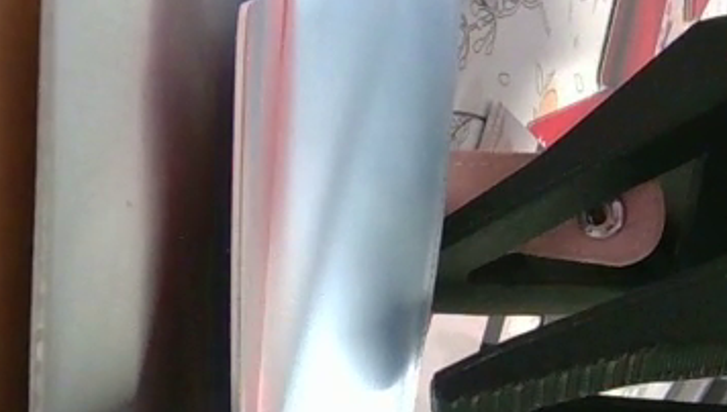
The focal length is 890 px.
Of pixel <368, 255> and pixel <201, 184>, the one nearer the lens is pixel <201, 184>.
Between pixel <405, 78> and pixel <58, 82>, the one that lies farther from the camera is pixel <405, 78>.
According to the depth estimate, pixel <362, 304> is six inches from the camera.
